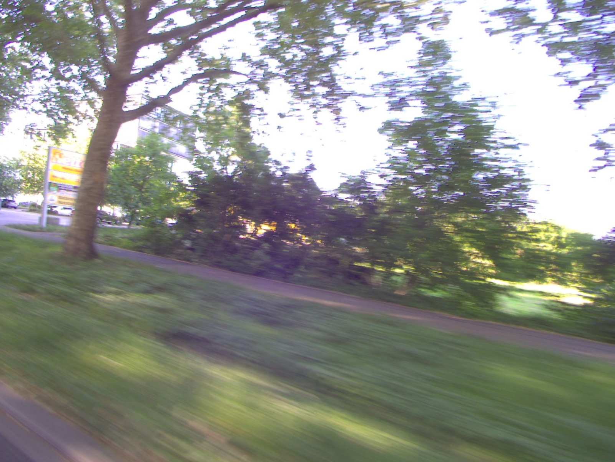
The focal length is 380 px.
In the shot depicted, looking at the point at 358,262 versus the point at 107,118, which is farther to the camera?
the point at 358,262

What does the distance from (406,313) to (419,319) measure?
71cm

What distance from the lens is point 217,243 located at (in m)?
14.5

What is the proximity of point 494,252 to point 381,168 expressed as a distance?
471cm

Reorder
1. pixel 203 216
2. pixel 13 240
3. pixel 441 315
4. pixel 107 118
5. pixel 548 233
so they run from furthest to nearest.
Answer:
1. pixel 203 216
2. pixel 13 240
3. pixel 548 233
4. pixel 107 118
5. pixel 441 315

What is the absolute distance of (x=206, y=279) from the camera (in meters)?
9.44

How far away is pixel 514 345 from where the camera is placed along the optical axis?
6.17 metres

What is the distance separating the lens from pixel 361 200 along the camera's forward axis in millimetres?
12571

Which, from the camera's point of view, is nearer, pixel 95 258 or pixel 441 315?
pixel 441 315

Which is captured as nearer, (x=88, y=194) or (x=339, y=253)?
(x=88, y=194)

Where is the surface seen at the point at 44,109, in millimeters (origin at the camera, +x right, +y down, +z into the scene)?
(-15437, -6811, 21751)

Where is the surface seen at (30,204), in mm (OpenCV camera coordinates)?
(-51271, -4665, 68030)

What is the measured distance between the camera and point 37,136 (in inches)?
918

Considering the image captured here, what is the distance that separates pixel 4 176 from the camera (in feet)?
197

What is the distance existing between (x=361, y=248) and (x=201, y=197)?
7.82m

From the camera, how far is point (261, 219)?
14.3m

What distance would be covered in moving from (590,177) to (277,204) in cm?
995

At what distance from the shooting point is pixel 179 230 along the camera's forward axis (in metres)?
17.9

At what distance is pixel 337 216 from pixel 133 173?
19.9 m

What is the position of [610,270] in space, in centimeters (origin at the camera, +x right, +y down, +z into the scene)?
(947, 119, 1229)

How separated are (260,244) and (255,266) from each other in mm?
2221

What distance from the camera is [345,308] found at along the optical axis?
7668mm

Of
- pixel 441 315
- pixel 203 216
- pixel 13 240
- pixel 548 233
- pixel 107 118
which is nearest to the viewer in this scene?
pixel 441 315
